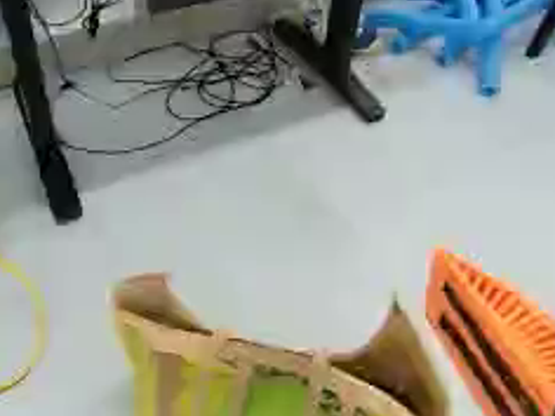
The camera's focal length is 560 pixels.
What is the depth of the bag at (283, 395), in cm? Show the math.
True size: about 44.0 cm
Edge pixels: (133, 379), (450, 413)
Apparent size = sqrt((450 - 133)^2 + (413 - 379)^2) = 319 px
Depth = focal length * true size / apparent size = 560 * 44.0 / 319 = 77.2 cm
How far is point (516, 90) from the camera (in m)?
1.709
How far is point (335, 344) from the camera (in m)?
1.084
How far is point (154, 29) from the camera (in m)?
1.839
